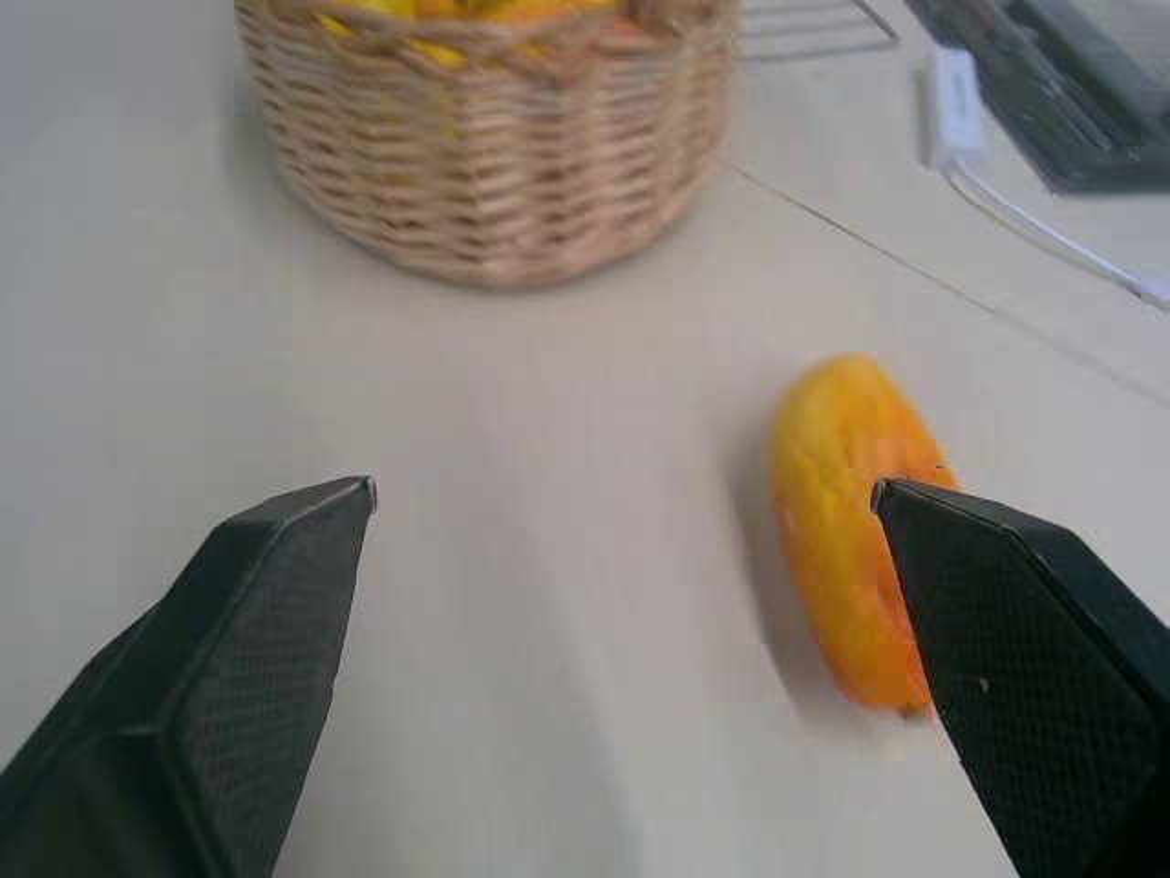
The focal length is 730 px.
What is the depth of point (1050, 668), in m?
0.067
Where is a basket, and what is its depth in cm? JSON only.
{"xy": [531, 160], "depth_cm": 23.3}
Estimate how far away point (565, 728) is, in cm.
20.1
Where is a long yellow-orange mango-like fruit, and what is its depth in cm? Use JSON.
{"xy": [850, 430], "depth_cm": 21.5}
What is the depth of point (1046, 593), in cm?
6.8
